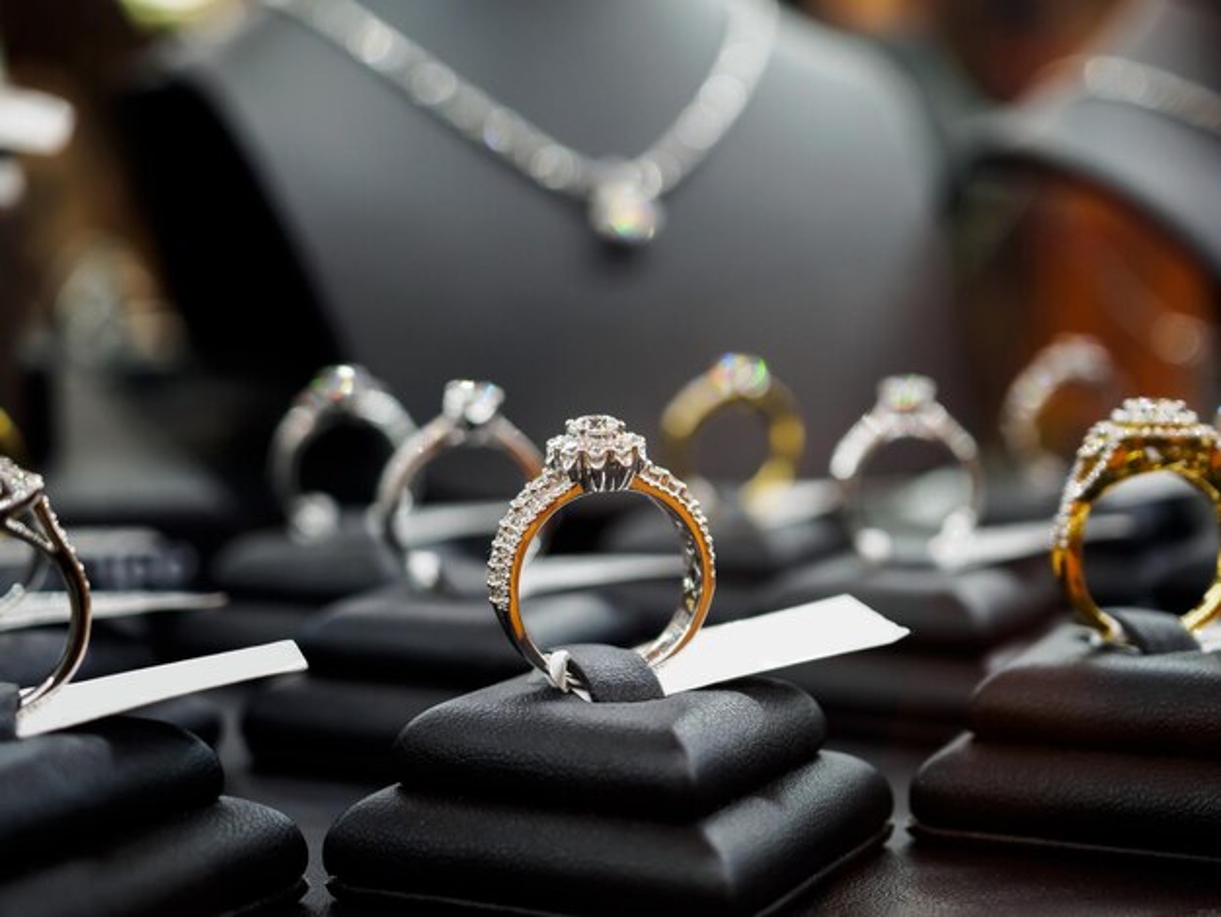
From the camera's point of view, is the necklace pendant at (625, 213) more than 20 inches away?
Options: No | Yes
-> No
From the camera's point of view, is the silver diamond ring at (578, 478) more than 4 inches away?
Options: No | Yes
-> Yes
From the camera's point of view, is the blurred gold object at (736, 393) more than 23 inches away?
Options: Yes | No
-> No
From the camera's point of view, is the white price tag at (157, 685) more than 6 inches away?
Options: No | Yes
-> Yes
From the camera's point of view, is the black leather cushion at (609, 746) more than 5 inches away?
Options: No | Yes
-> Yes
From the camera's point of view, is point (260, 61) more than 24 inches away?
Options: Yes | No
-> No
